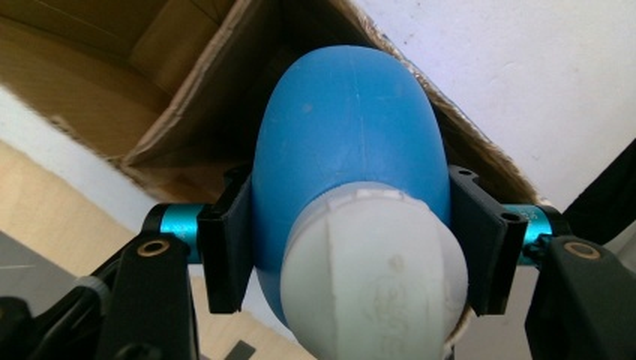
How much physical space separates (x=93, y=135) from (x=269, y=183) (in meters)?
0.08

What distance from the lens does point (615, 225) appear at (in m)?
0.43

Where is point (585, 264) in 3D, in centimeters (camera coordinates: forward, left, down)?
(6.5, -5.4, 1.7)

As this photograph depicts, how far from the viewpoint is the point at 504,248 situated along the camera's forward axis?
77mm

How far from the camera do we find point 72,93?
0.14m

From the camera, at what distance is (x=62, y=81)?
0.465 ft

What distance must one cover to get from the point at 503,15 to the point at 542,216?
0.26 meters

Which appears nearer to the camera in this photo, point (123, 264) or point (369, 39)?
point (123, 264)

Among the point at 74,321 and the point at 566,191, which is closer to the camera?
the point at 74,321

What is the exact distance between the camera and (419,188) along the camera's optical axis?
8.6 cm

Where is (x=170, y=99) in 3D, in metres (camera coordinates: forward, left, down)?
(0.254, 0.116, -0.063)

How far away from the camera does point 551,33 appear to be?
10.89 inches

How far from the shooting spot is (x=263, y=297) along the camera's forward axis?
317 millimetres

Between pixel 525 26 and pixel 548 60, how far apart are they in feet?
0.12

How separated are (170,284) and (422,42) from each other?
0.910 feet

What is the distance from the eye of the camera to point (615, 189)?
42.3 cm

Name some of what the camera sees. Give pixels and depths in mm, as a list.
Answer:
- blue bottle (348, 143): 83 mm
- white cap (371, 276): 56 mm

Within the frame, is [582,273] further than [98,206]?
No
